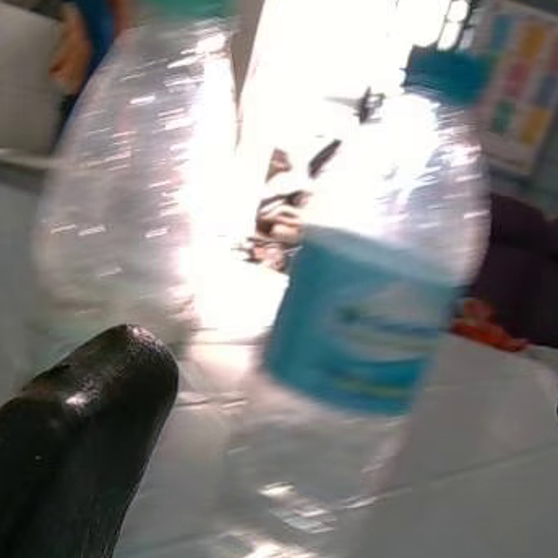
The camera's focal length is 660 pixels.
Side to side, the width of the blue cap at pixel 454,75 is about 0.5 inches.
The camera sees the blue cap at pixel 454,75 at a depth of 8.1 inches.
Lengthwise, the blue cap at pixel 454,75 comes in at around 1.0 inches.
